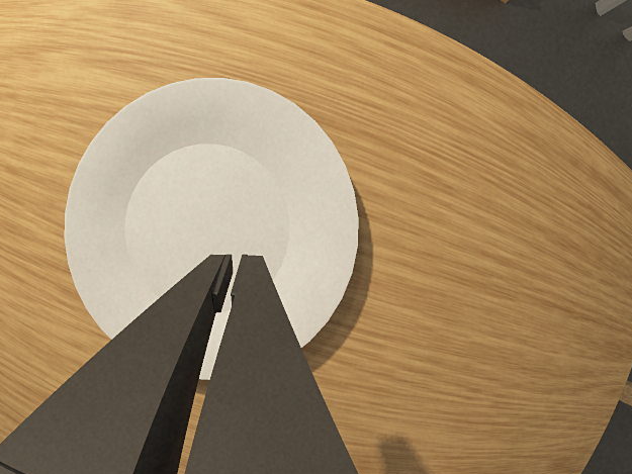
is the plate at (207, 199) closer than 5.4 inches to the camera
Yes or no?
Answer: No.
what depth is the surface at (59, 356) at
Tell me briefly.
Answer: About 9.3 inches.
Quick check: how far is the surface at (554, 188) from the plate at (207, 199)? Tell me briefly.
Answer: Roughly 13.9 inches in a straight line.
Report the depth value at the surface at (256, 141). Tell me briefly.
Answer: The camera is 9.9 inches from the surface at (256, 141).
